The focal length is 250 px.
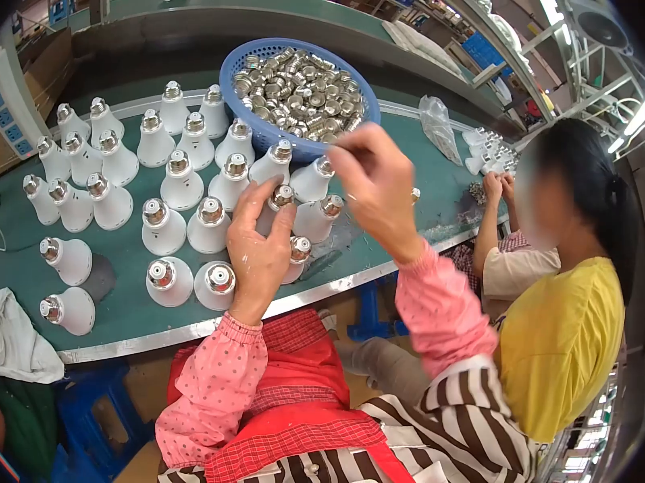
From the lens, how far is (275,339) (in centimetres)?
43.9

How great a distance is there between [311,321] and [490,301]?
1.536 feet

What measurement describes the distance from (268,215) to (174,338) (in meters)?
0.206

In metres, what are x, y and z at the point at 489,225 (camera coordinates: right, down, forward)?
(0.451, -0.044, 0.556)

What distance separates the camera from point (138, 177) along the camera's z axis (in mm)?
291

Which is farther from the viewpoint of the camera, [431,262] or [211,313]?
[211,313]

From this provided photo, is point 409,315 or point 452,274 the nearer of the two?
point 452,274

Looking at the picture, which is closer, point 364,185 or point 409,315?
point 364,185

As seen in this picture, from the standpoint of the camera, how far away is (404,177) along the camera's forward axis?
0.215 meters

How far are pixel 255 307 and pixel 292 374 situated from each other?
0.200m

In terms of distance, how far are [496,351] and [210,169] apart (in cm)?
54.7

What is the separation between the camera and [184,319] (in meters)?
0.272

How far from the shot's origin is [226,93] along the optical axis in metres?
0.284

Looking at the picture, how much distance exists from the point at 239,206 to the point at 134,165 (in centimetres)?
19.8

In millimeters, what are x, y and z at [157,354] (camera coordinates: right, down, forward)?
(-642, 445, 735)

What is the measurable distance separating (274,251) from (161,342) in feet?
0.640

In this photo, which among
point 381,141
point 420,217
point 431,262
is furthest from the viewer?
point 420,217

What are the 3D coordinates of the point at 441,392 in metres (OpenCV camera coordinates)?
(0.146, 0.182, 0.233)

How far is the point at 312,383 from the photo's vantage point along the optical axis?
0.388 m

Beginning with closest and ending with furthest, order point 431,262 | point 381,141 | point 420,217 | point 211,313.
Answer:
point 381,141 → point 431,262 → point 211,313 → point 420,217

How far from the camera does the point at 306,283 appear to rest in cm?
35.9

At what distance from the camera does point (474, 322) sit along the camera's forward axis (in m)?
0.270

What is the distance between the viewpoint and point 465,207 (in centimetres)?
62.9
